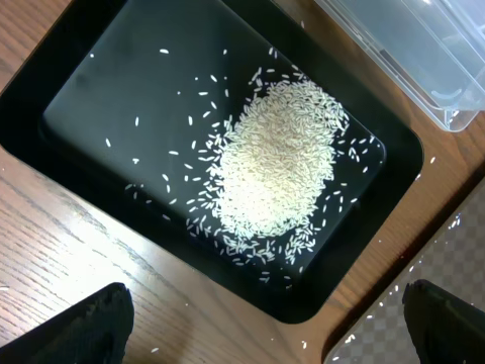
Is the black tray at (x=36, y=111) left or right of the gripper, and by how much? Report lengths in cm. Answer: Left: 17 cm.
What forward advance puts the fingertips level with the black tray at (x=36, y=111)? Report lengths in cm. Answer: ~16 cm.
